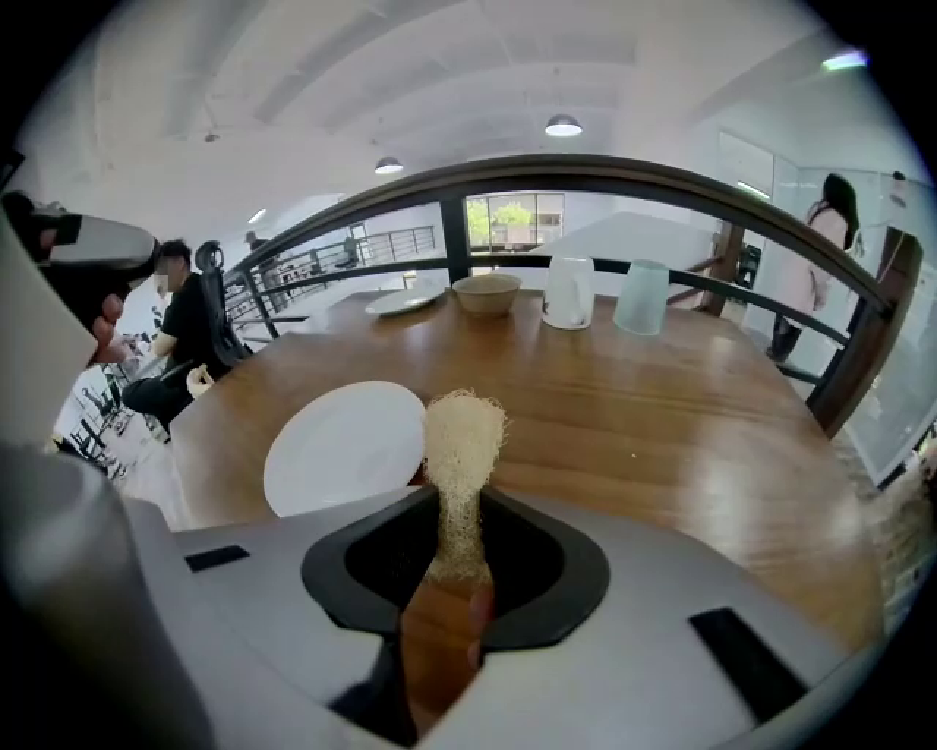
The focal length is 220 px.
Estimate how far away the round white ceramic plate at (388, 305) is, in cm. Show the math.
Physical span ~ 16.5 cm
Edges: (366, 310), (444, 291)
Span in the image = sqrt((444 - 366)**2 + (310 - 291)**2) = 80 px
Depth = focal length * physical span / span in the image = 220 * 16.5 / 80 = 45.4 cm
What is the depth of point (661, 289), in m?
0.24
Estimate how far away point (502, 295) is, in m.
0.31
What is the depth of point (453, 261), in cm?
54.6
